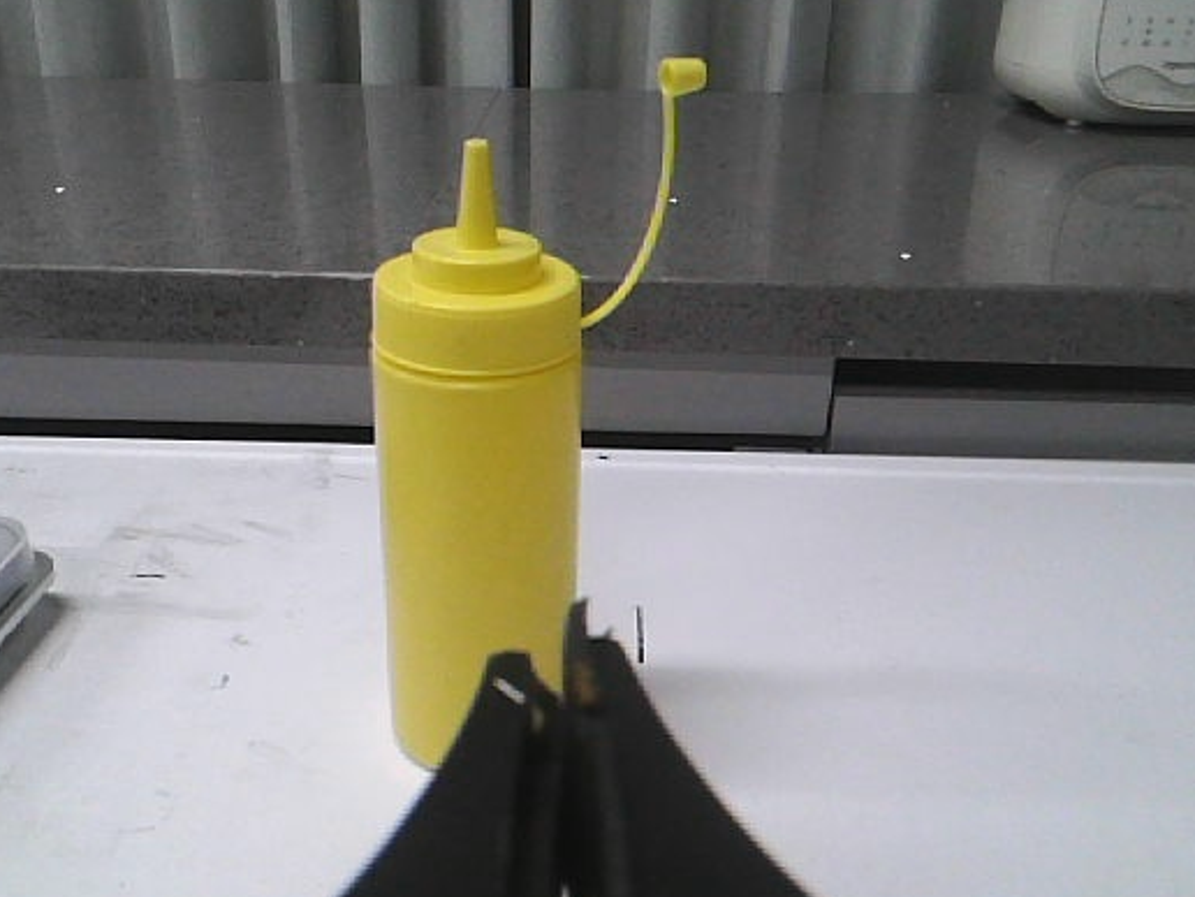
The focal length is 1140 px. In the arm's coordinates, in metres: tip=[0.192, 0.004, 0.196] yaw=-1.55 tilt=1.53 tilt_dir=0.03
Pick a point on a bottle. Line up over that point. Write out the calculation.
Bottle: at (478, 506)
Spot straight below the gripper: below the picture
Error right in the picture ≈ -0.025 m
Error up in the picture ≈ 0.198 m
Picture right, in the arm's axes = (cos(yaw), sin(yaw)) = (cos(-1.55), sin(-1.55)) = (0.021, -1.000)
Picture up, in the arm's axes = (-sin(yaw), cos(yaw)) = (1.000, 0.021)
Move = error right × picture right + error up × picture up = -0.025 × (0.021, -1.000) + 0.198 × (1.000, 0.021) = (0.197, 0.029) m
Goal = tip + move = (0.192, 0.004) + (0.197, 0.029) = (0.389, 0.033) m
Distance to move = √(0.197² + 0.029²) = 0.199 m
Lined up to begin with (within 0.02 m)? 0.199 ≥ 0.02, so no
